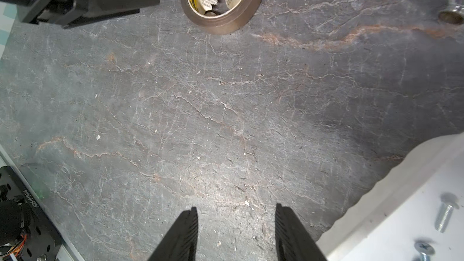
How far in front of the end effector tip, along its axis, is the screw at [443, 217], in centimetres? 4.2
Is the screw at [443, 217] to the gripper's left or to its right? right
